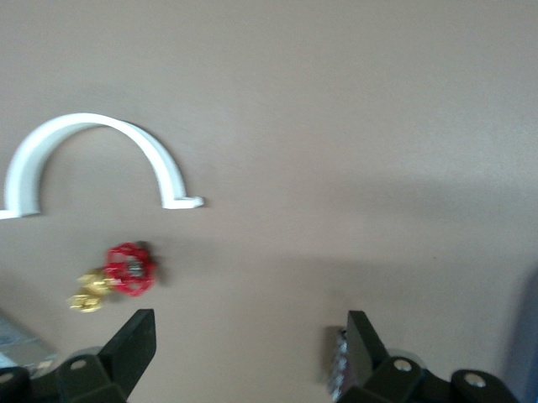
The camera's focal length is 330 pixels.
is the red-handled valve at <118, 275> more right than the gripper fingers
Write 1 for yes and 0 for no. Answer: 0
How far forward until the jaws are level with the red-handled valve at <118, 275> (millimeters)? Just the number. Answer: 118
